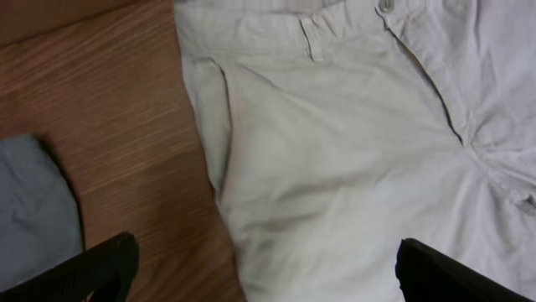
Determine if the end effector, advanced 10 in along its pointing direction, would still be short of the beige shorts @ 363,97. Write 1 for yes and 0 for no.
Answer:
0
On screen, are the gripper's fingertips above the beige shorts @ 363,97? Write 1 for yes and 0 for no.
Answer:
0
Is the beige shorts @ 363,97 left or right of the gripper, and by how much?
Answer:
10.3 cm right
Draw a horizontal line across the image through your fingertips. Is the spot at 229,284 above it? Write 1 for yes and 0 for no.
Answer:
0
